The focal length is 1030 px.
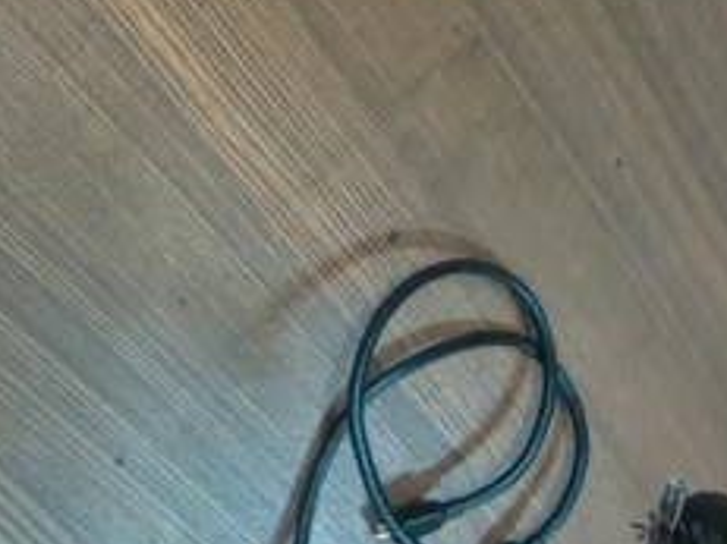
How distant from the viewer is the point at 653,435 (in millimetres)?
484

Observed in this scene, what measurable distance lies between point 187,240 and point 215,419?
0.07 m

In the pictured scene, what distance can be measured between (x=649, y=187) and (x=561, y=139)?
5.4cm

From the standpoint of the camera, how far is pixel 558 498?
0.47 meters

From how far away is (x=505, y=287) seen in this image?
16.22 inches

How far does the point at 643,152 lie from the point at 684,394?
0.12 meters

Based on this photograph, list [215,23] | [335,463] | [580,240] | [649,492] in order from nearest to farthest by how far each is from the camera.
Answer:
[215,23] → [335,463] → [580,240] → [649,492]

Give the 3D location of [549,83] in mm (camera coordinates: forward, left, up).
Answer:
(393, -68, 71)

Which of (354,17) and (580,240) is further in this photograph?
(580,240)

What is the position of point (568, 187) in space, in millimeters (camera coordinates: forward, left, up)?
(413, -77, 34)

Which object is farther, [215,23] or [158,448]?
[158,448]

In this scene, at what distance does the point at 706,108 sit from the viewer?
1.447 feet

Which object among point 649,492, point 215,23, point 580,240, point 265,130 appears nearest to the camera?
point 215,23

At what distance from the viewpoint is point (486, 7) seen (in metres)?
0.37

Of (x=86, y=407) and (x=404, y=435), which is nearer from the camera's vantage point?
(x=86, y=407)

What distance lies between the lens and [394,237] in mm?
376

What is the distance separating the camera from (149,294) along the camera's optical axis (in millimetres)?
331

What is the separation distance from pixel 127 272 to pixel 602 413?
0.757ft

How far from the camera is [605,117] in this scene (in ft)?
1.35

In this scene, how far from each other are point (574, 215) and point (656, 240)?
1.90 inches

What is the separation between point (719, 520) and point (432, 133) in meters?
0.28

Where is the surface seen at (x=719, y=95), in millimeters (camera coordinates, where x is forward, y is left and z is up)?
(442, -143, 73)

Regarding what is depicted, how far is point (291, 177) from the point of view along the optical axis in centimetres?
34.6
